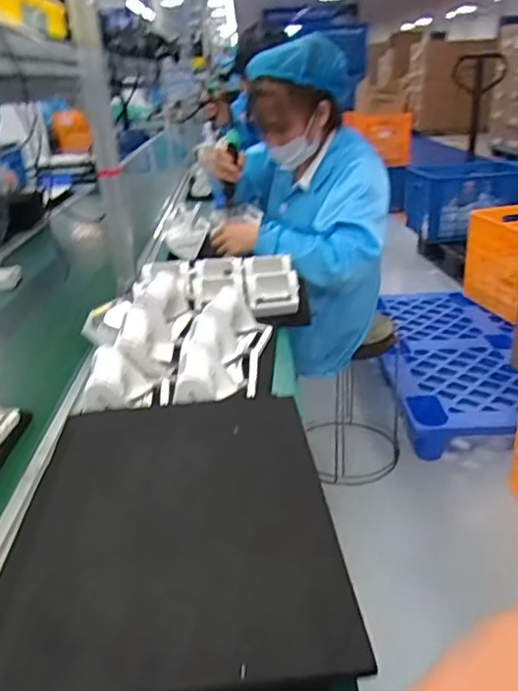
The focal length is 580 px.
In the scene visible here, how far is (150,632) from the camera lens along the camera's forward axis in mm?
386

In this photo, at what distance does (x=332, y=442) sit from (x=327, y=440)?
0.024m

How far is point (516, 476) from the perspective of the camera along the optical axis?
1.691 metres

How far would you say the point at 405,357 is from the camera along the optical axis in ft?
7.619

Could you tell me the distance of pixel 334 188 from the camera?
52.74 inches

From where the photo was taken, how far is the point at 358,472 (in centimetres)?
187.7

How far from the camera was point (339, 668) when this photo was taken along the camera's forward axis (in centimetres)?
36.2

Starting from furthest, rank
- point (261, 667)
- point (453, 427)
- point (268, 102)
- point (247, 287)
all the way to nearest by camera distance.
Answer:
point (453, 427) → point (268, 102) → point (247, 287) → point (261, 667)

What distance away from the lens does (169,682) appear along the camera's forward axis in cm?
35.5

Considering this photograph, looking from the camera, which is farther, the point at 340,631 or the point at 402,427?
the point at 402,427

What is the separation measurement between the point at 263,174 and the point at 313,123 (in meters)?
0.256

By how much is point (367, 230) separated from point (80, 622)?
1.106 m

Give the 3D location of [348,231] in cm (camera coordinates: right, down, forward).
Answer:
(20.8, -26.5, 134.1)

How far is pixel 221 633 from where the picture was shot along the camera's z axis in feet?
1.275

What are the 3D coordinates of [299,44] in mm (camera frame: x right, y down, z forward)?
(87, -643, 1239)

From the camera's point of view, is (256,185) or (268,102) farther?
(256,185)

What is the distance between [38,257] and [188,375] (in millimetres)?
1364

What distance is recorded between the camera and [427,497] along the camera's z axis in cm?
178.7

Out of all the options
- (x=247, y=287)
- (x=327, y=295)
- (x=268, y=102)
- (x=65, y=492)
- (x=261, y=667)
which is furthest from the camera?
(x=327, y=295)

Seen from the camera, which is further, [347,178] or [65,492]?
[347,178]

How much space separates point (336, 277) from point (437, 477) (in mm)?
876

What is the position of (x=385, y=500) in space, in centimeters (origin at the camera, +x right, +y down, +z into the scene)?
(38.6, 47.2, 177.0)

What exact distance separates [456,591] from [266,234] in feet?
3.360
